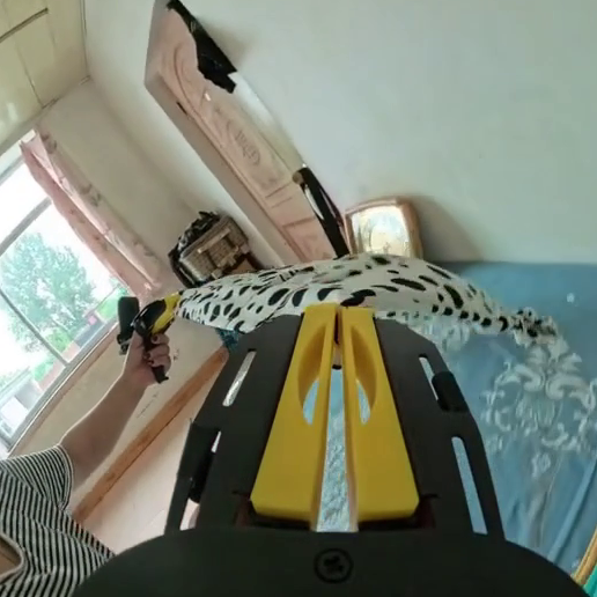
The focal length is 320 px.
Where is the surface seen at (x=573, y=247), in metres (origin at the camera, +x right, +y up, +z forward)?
(0.755, 0.155, 0.684)

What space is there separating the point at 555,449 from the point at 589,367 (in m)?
0.198

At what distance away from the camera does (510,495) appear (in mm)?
428

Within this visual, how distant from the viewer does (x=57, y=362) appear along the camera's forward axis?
286.3 centimetres

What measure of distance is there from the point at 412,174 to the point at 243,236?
5.707 feet

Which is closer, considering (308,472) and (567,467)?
(308,472)

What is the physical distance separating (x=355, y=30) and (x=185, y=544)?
3.583 feet

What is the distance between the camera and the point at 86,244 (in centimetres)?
269.1

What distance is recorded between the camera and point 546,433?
0.463 meters

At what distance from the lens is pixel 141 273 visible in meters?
2.923

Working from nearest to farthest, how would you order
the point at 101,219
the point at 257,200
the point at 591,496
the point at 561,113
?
the point at 591,496
the point at 561,113
the point at 257,200
the point at 101,219

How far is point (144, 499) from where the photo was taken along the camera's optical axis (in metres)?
2.344

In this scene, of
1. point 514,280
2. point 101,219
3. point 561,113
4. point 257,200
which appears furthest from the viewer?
point 101,219

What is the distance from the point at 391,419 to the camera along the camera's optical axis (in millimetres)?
73

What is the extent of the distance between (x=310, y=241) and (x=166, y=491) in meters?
2.283

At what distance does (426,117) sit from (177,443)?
313.2 centimetres

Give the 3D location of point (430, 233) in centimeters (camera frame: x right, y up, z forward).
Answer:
(48.0, 24.4, 110.2)

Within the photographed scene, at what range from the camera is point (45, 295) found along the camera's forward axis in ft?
9.106

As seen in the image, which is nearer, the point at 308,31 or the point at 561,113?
the point at 561,113

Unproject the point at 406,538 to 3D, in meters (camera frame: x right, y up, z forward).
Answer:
(0.018, -0.042, 0.044)

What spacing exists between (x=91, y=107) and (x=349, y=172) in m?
3.099

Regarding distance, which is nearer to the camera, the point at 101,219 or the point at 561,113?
the point at 561,113

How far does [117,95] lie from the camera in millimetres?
2462
